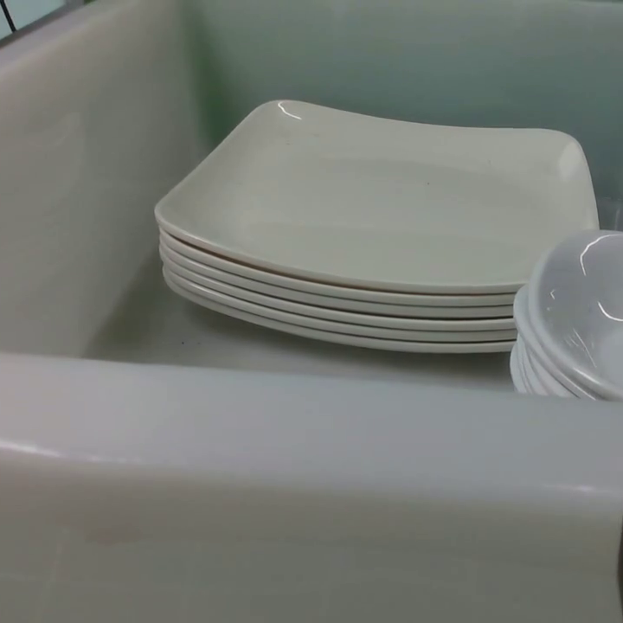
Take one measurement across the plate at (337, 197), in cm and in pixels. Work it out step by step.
Real size ≈ 24.4 cm
Edge pixels: (186, 178), (598, 225)
Apparent size = √((598 - 186)² + (225 - 178)²) = 415 px
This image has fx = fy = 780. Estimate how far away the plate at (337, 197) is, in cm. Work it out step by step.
Distance from the camera = focal length × real size / apparent size = 780 × 24.4 / 415 = 45.9 cm
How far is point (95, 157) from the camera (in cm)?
41.2
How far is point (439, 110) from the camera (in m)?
0.594
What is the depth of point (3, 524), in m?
0.150
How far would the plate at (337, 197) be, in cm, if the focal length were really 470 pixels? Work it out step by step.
Distance from the camera = focal length × real size / apparent size = 470 × 24.4 / 415 = 27.6 cm
